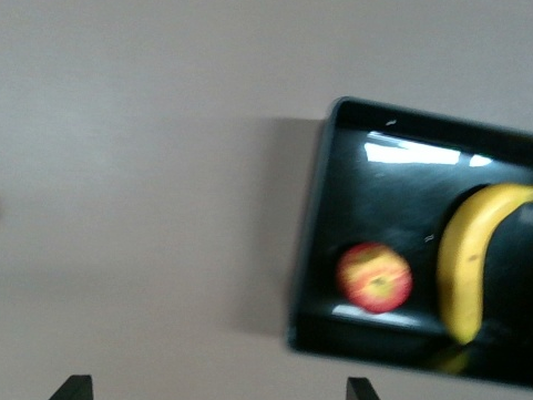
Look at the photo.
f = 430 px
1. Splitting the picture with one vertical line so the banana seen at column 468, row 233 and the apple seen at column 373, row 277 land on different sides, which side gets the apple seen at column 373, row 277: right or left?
left
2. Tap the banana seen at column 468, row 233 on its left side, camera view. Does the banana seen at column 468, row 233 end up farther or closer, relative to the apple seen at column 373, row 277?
farther
